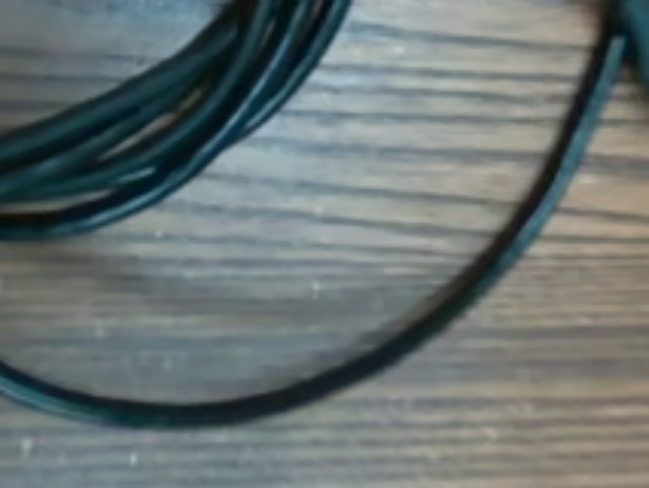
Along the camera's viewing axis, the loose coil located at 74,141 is 16.7cm out.
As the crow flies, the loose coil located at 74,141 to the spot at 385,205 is 6.1cm.
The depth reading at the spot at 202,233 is 18.6cm.
